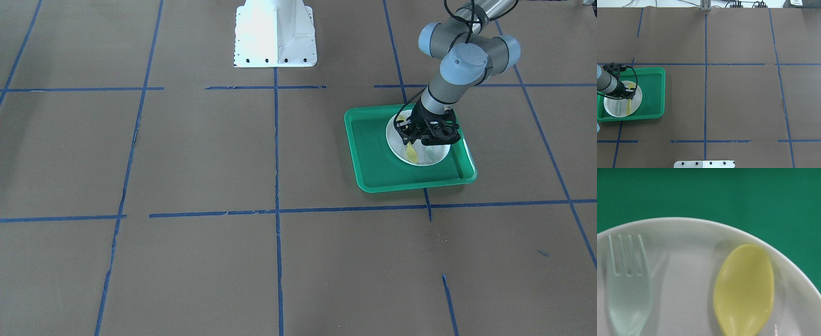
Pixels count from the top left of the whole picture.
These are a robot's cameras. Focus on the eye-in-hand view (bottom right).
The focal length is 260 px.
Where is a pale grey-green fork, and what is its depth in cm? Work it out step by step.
Location: (626, 298)
Edges: (606, 296), (652, 296)
Size in pixels = 652 − 606 = 46 px
Real size ≈ 2.7 cm
Depth = focal length × real size / size in pixels = 260 × 2.7 / 46 = 15.3 cm
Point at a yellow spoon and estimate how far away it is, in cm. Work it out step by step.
Location: (744, 293)
Edges: (713, 301), (773, 301)
Size in pixels = 773 − 713 = 60 px
Real size ≈ 3.4 cm
Depth = focal length × real size / size in pixels = 260 × 3.4 / 60 = 14.7 cm
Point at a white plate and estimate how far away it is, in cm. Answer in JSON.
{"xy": [680, 258], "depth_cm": 15.7}
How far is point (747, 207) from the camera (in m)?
0.160
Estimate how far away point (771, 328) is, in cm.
15.3
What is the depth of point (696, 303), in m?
0.157
